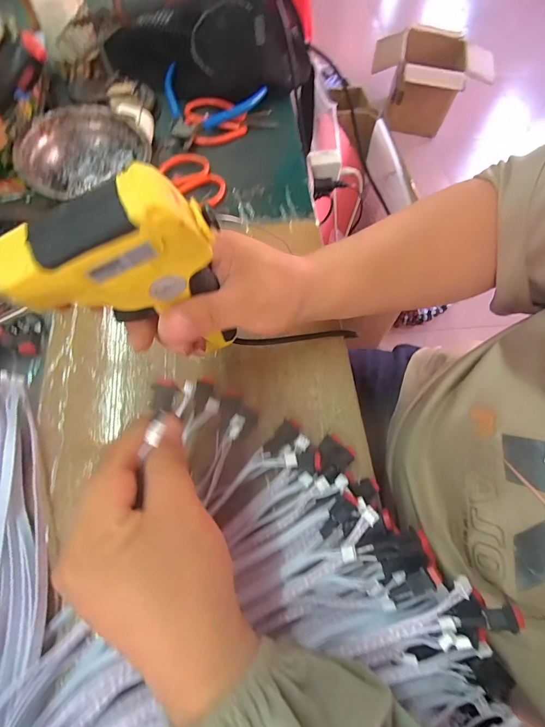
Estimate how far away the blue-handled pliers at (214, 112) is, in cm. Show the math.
Edge pixels: (163, 92), (267, 92)
Physical size across the line of sight ≈ 12.8 cm
Size in pixels = 267 − 163 = 104 px
Focal length ≈ 360 px
Depth = focal length × physical size ÷ size in pixels = 360 × 12.8 ÷ 104 = 44.3 cm
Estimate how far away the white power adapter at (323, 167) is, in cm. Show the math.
Edge pixels: (308, 163), (341, 163)
Physical size across the line of sight ≈ 4.9 cm
Size in pixels = 341 − 308 = 33 px
Depth = focal length × physical size ÷ size in pixels = 360 × 4.9 ÷ 33 = 53.5 cm
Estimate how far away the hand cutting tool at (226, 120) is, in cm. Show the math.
Edge pixels: (183, 108), (260, 103)
Physical size across the line of sight ≈ 9.7 cm
Size in pixels = √((260 − 183)² + (108 − 103)²) = 77 px
Depth = focal length × physical size ÷ size in pixels = 360 × 9.7 ÷ 77 = 45.4 cm
